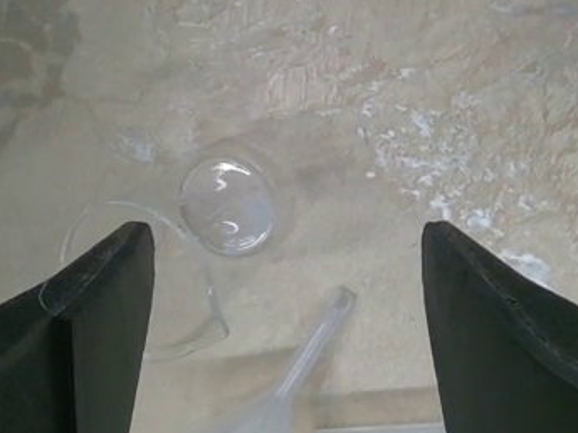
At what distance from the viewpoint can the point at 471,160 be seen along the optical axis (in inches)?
10.01

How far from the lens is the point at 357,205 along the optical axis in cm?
27.7

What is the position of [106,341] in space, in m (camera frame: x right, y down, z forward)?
(-0.028, 0.019, 0.113)

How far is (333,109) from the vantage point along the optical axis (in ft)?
0.876

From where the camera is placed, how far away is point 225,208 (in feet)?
0.985

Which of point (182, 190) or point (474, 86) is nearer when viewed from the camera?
point (474, 86)

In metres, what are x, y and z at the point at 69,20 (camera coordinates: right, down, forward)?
(-0.091, -0.081, 0.296)

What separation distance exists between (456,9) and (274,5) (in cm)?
6.5

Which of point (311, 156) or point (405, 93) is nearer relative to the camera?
point (405, 93)

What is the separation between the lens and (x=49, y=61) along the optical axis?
0.307 metres

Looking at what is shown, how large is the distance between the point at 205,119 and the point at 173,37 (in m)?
0.034

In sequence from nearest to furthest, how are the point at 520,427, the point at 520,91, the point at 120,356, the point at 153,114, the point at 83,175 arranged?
the point at 520,427
the point at 120,356
the point at 520,91
the point at 153,114
the point at 83,175

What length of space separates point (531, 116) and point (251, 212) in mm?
115

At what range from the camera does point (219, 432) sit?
345mm

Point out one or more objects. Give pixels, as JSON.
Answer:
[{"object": "watch glass", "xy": [227, 203]}, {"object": "clear dish", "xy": [173, 301]}]

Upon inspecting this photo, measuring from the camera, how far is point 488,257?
0.401 feet

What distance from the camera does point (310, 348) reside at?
0.306 m

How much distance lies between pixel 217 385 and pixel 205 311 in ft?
0.122
